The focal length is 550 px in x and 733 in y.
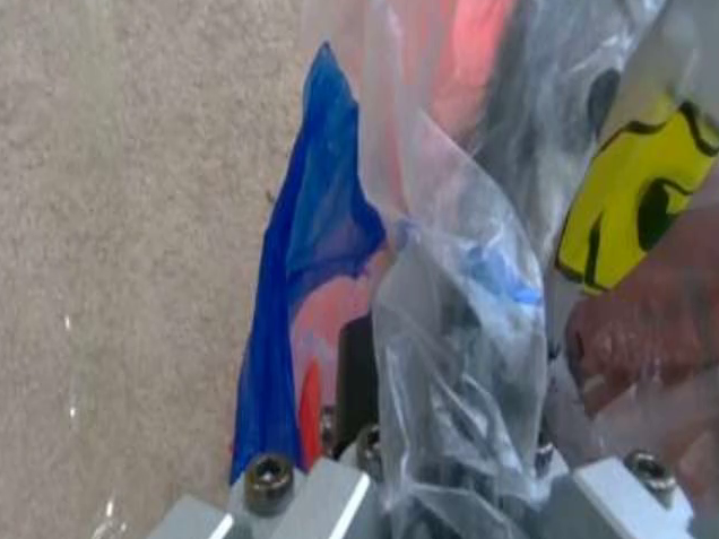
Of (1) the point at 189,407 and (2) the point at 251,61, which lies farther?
(2) the point at 251,61

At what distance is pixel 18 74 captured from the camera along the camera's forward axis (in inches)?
14.37

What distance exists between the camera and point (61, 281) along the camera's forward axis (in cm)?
34.7

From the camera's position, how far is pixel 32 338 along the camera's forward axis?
0.335 metres

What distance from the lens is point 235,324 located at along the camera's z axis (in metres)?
0.385

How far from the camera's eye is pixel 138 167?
0.382 m

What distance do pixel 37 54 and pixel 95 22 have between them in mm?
42

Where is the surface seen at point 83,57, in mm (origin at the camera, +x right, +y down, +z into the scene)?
(-189, -108, 384)

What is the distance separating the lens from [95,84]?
383 millimetres

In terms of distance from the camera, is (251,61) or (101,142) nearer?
(101,142)

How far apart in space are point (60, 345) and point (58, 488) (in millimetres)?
65

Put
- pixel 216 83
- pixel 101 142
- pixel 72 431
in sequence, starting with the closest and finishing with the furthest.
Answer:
pixel 72 431, pixel 101 142, pixel 216 83

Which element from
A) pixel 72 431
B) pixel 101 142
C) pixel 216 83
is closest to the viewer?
pixel 72 431

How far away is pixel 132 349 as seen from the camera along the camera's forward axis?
0.355 meters

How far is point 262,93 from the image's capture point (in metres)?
0.432

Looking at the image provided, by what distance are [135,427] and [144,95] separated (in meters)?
0.174

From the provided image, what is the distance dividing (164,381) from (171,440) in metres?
0.029

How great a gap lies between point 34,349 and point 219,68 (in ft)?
0.645

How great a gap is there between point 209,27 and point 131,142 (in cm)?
9.4

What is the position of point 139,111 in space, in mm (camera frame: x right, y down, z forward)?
(-153, -82, 390)

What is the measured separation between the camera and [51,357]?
33.6 centimetres

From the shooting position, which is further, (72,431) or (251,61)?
(251,61)

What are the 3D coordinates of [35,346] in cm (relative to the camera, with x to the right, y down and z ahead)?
(-19.7, 3.5, 33.5)
